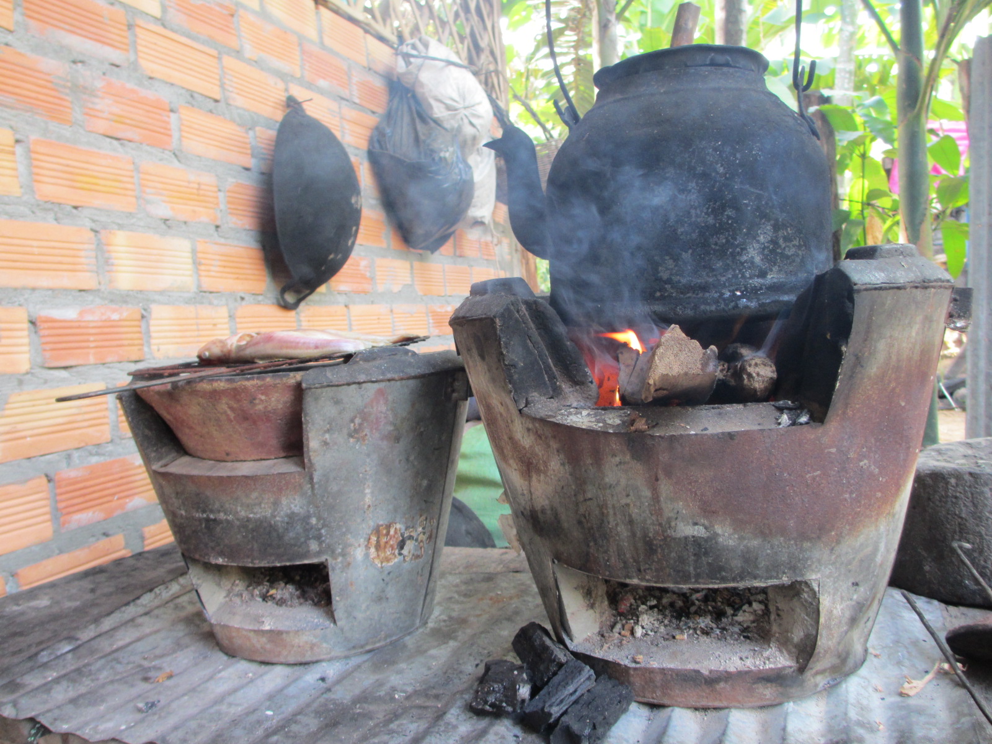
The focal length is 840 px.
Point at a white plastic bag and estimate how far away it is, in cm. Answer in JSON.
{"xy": [454, 113], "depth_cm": 142.1}
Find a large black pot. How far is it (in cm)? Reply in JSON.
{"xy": [687, 193], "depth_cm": 74.2}
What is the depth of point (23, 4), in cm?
92.9
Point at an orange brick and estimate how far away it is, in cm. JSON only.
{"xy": [72, 562], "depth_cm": 97.6}
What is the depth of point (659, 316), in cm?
75.4
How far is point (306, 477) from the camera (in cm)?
76.7
